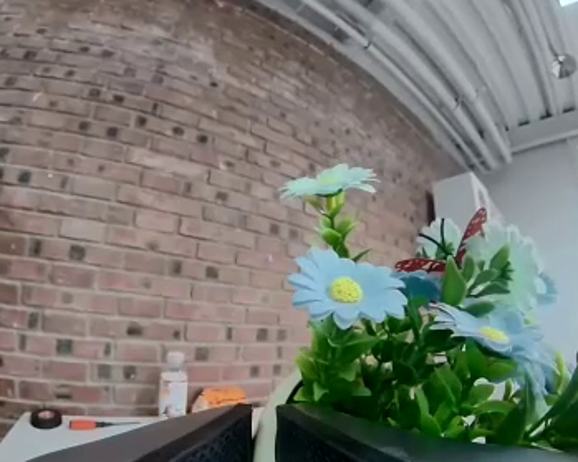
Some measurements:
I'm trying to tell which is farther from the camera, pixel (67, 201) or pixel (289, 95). pixel (289, 95)
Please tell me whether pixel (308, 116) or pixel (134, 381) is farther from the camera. pixel (308, 116)
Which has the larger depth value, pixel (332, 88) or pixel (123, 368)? pixel (332, 88)
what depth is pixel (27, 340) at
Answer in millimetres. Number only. 365
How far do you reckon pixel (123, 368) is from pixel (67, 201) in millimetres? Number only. 456
